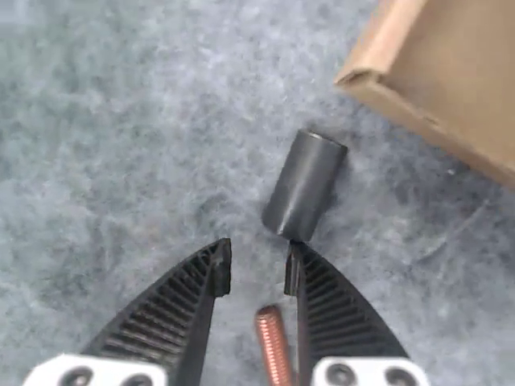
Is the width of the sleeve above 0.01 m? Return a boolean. true
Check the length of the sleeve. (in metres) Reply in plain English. Somewhere around 0.039 m.
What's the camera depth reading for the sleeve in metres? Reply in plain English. Its depth is about 0.129 m.
